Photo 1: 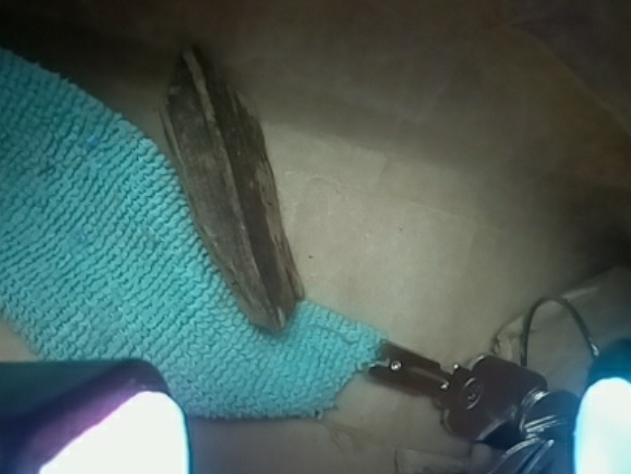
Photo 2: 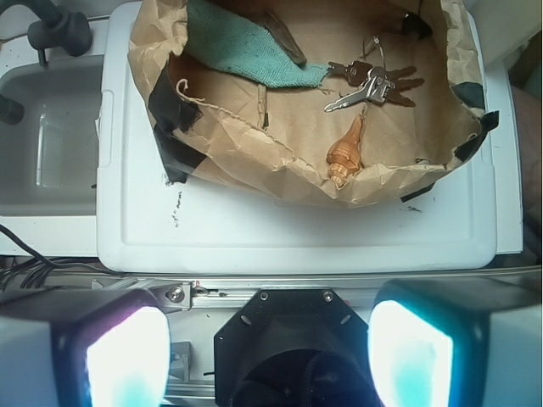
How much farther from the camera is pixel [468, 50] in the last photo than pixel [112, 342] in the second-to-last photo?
6.2 cm

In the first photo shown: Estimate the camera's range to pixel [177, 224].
11.9 cm

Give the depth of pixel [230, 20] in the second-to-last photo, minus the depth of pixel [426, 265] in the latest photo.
-16.4 cm

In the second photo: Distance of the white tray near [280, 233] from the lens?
28.3 cm

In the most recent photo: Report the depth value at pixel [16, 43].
30.7 cm

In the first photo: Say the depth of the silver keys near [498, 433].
13.6 cm

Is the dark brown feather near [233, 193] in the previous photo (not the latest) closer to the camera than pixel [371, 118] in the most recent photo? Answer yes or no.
Yes

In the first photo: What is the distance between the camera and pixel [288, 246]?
13.5 cm

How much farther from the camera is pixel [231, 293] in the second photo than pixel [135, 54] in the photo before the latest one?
15.9 cm

